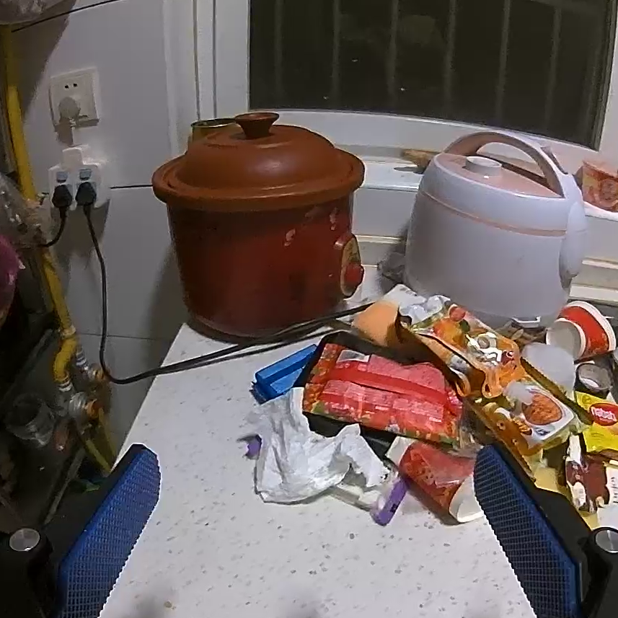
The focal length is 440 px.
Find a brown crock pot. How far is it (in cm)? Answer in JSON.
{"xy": [259, 241], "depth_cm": 41.4}
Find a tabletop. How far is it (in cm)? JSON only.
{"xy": [288, 601], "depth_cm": 26.9}
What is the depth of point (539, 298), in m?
0.429
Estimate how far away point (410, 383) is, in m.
0.363
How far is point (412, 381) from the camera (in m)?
0.365
